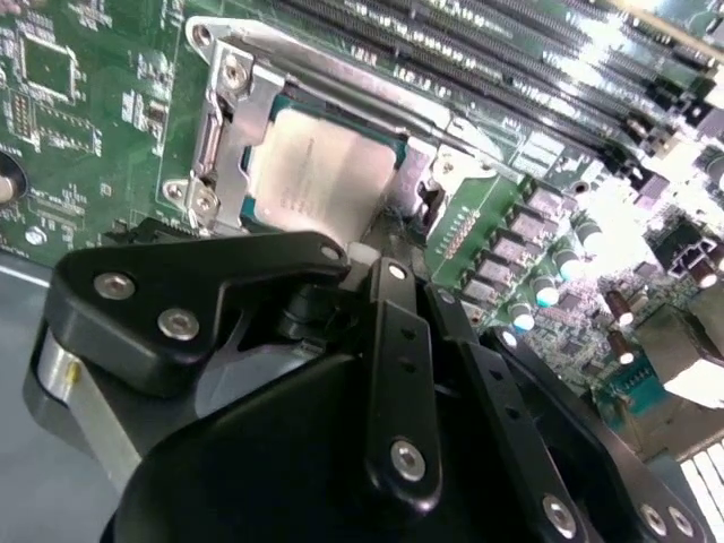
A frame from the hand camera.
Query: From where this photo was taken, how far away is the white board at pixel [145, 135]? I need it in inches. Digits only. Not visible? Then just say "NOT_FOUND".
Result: NOT_FOUND
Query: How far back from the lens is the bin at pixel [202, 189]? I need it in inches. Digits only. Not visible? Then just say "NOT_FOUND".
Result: NOT_FOUND
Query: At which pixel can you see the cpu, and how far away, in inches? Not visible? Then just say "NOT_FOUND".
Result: [321, 170], 5.6 inches
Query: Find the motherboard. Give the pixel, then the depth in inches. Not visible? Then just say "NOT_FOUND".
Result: [91, 147], 6.1 inches
